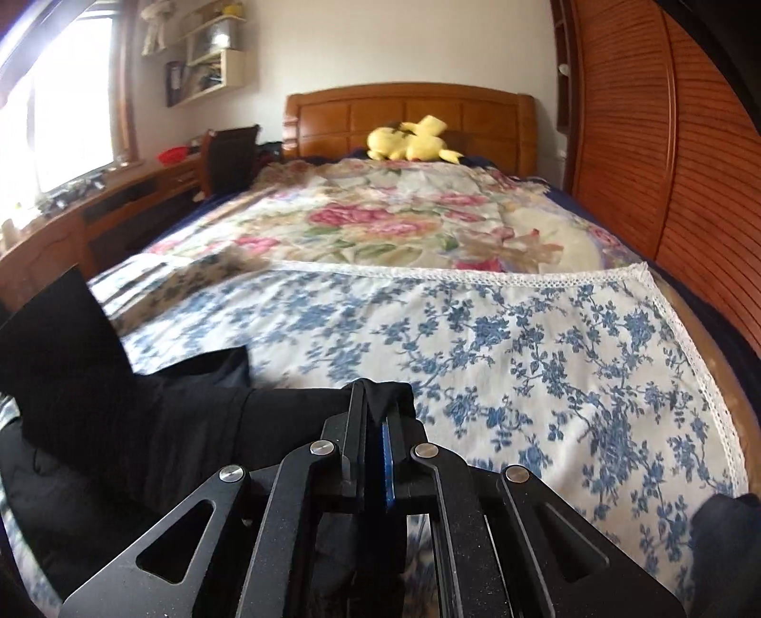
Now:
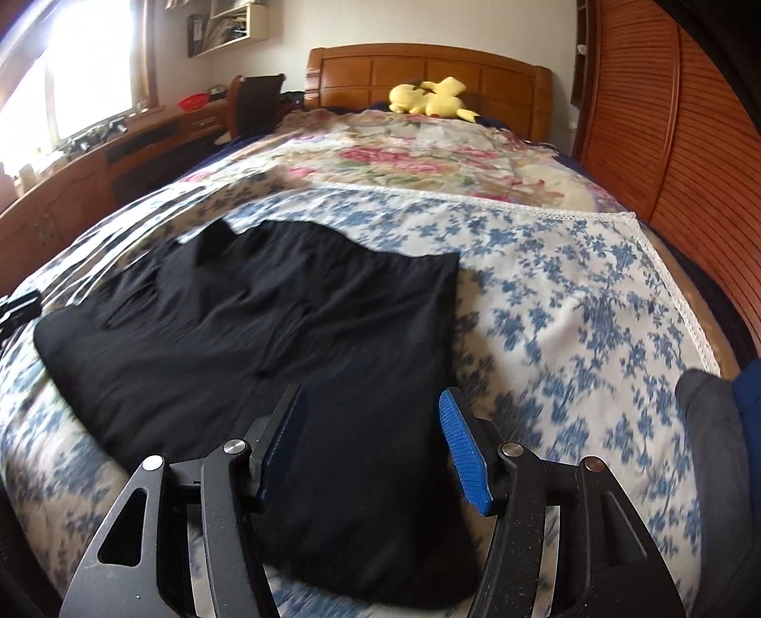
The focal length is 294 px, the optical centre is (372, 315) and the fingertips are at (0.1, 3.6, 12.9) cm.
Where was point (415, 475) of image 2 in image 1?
out of view
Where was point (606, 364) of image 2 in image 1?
[614, 507]
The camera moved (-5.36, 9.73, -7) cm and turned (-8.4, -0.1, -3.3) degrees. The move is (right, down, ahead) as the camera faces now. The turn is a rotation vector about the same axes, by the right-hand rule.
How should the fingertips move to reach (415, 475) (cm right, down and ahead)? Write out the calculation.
Match in image 1: out of view, so can't triangulate
Depth ≈ 15.6 cm
Right of the camera ≈ 2.6 cm
Down from the camera ≈ 9.6 cm
Offset = (right, down, depth) − fingertips = (2.6, 9.6, 15.6) − (0.1, 3.6, 12.9) = (2.5, 6.0, 2.7) cm
Would closing now pinch that exact spot? no
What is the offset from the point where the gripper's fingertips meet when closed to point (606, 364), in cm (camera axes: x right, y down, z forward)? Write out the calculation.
Match in image 1: (614, 507)
Lens distortion: too large to triangulate
Depth ≈ 22.9 cm
Right of the camera ≈ 24.3 cm
Down from the camera ≈ 5.1 cm
Offset = (right, down, depth) − fingertips = (24.3, 5.1, 22.9) − (0.1, 3.6, 12.9) = (24.2, 1.5, 10.0) cm
Would closing now pinch that exact spot? no
